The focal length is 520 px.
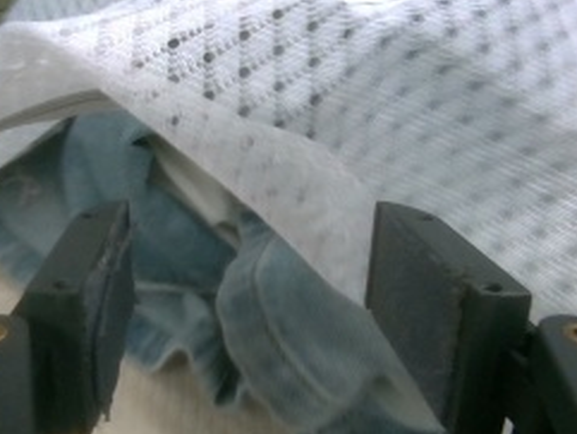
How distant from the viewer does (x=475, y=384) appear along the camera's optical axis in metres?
0.08

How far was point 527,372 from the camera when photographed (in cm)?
7.2

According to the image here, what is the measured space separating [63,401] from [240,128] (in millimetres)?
55

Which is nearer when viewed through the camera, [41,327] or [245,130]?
[41,327]

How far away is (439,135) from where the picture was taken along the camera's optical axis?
105 millimetres

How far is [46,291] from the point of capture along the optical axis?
2.56 inches

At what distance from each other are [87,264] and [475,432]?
59mm

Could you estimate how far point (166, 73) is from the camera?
0.09 meters

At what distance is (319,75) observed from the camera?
9.7 centimetres

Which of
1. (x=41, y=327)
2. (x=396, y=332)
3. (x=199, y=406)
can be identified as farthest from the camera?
(x=199, y=406)

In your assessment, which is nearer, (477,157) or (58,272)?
(58,272)

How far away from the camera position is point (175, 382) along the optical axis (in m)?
0.20

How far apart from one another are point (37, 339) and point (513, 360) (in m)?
0.06

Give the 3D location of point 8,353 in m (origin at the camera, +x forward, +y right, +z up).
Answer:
(0.057, -0.033, -0.016)

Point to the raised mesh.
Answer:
(415, 85)

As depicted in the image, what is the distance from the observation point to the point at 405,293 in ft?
0.29

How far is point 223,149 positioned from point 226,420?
131 millimetres

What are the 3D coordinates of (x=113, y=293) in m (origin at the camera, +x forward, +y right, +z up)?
(0.081, -0.028, -0.012)
